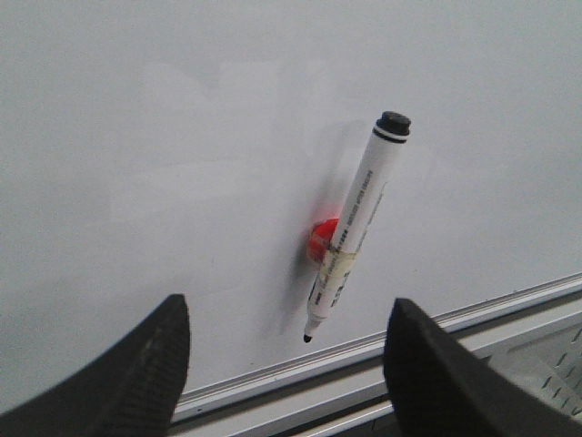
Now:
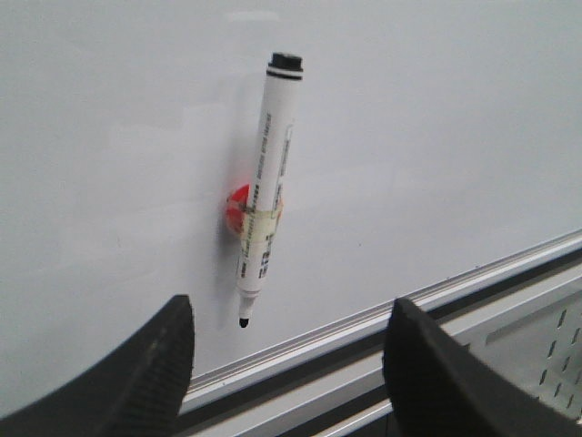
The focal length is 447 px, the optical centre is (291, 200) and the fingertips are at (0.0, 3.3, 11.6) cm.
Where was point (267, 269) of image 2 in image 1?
[338, 299]
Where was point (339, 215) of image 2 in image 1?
[404, 246]
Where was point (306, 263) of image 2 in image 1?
[364, 285]
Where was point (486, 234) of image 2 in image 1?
[530, 264]
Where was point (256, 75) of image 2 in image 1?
[361, 122]
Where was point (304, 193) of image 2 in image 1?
[377, 227]
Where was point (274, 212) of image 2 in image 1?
[356, 254]
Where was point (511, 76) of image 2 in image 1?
out of view
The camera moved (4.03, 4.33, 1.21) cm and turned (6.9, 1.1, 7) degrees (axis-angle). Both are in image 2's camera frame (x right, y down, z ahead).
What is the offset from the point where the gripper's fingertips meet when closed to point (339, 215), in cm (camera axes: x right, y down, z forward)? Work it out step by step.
Same point in image 1: (404, 246)
Lens distortion: small
Without the rotation = (404, 246) rotated by (-6.9, -1.1, -7) degrees = (405, 287)
Shift in y = 287 - 215 = 72 px
Pixels from centre = 287 - 200 = 87 px
Depth = (focal length * move down - pixels from centre * move ahead) / shift = (447 * 4.33 - 87 * 1.21) / 72 = (1935.51 - 105.27) / 72 = 1830.24 / 72 = 25.4 cm
Right of the camera = (x - centre x) * depth / focal length = (339 - 291) * 25.4 / 447 = 2.7 cm
Down from the camera = (y - centre y) * depth / focal length = (215 - 200) * 25.4 / 447 = 0.9 cm
Offset = (right, down, depth) - fingertips = (2.7, 0.9, 25.4) - (0.0, 3.3, 11.6) = (2.7, -2.4, 13.8) cm
Would the fingertips close on that exact spot? no
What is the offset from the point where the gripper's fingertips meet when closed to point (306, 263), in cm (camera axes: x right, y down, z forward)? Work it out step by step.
Same point in image 1: (364, 285)
Lens distortion: small
Without the rotation = (364, 285) rotated by (-6.9, -1.1, -7) degrees = (371, 332)
Shift in y = 332 - 263 = 69 px
Pixels from centre = 332 - 200 = 132 px
Depth = (focal length * move down - pixels from centre * move ahead) / shift = (447 * 4.33 - 132 * 1.21) / 69 = (1935.51 - 159.72) / 69 = 1775.79 / 69 = 25.7 cm
Right of the camera = (x - centre x) * depth / focal length = (306 - 291) * 25.7 / 447 = 0.9 cm
Down from the camera = (y - centre y) * depth / focal length = (263 - 200) * 25.7 / 447 = 3.6 cm
Offset = (right, down, depth) - fingertips = (0.9, 3.6, 25.7) - (0.0, 3.3, 11.6) = (0.9, 0.3, 14.1) cm
Would the fingertips close on that exact spot? no
